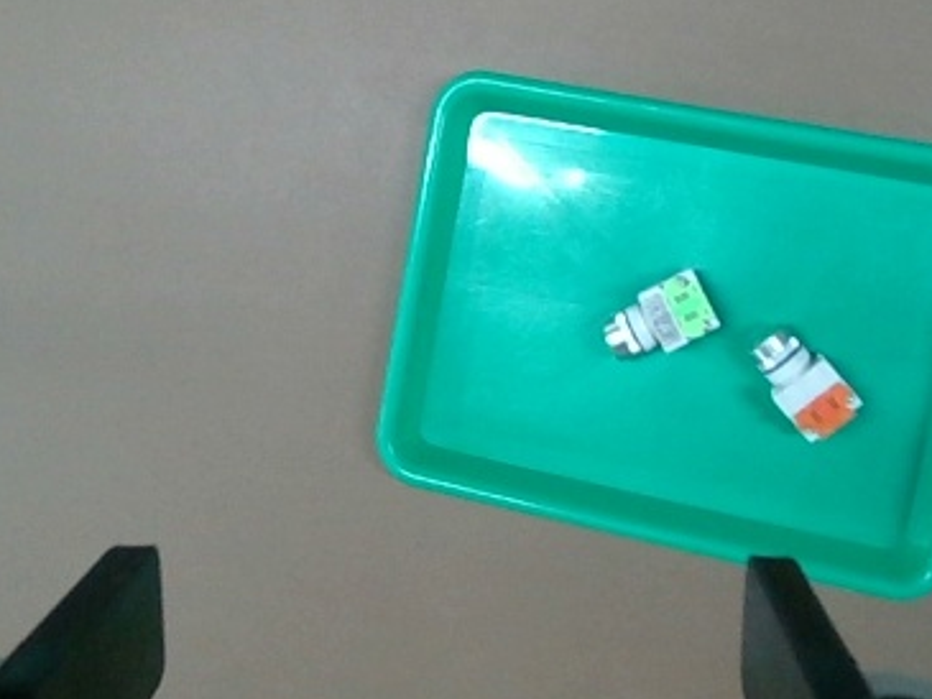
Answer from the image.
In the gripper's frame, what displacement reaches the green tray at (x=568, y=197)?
1.6 inches to the right; 1.9 inches up; 17.4 inches forward.

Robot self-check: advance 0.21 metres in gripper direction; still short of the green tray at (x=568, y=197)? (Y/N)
Y.

